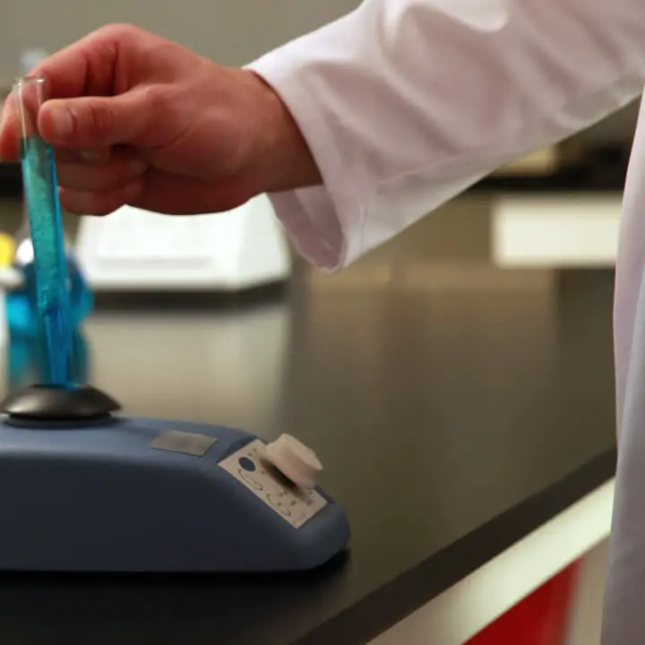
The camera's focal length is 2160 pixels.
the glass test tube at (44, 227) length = 15.0 cm
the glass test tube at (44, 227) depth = 103.2 cm
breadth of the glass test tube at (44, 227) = 1.6 cm
